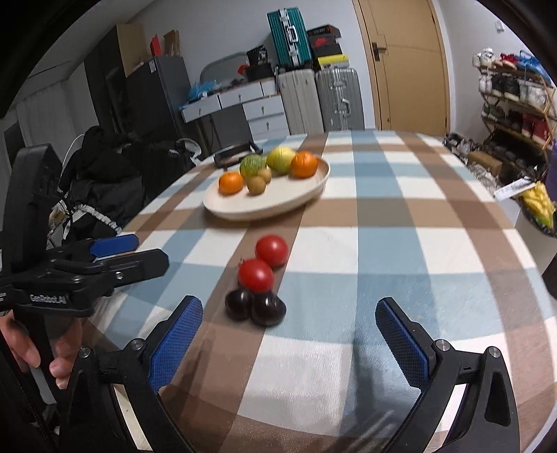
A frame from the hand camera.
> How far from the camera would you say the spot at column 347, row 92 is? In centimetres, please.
Roughly 162.4 cm.
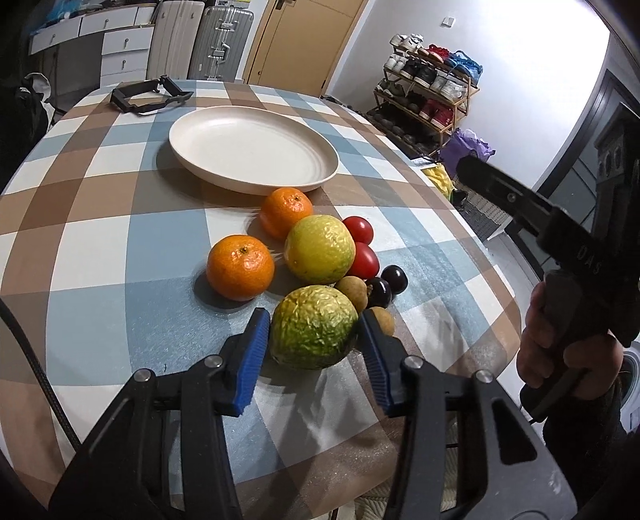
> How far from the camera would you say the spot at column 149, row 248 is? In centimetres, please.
Roughly 16.8 cm.
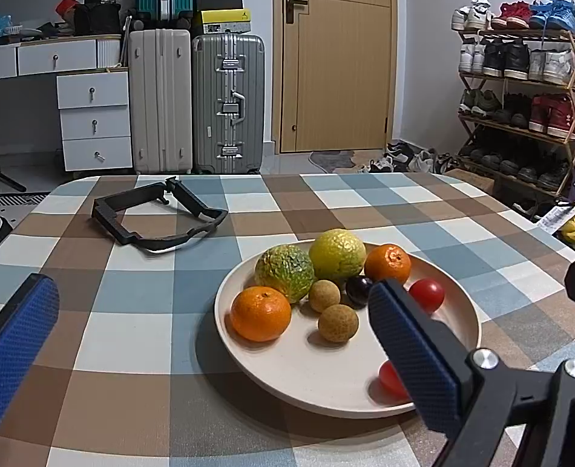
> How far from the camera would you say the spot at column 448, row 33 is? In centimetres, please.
Roughly 226.4 cm.
